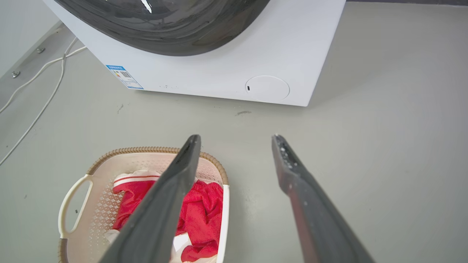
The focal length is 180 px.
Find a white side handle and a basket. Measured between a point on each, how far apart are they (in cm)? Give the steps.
White side handle: pixel (86, 178), depth ≈ 35.8 cm
Basket: pixel (83, 244), depth ≈ 33.6 cm
Offset in the image plane ≈ 12.6 cm
Depth offset = 35.8 − 33.6 = 2.2 cm
Distance = √(offset in the image plane² + depth offset²) = √(12.6² + 2.2²) = 12.8 cm
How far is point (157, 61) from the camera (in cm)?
47.6
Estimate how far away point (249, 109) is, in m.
0.567
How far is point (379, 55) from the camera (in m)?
0.578
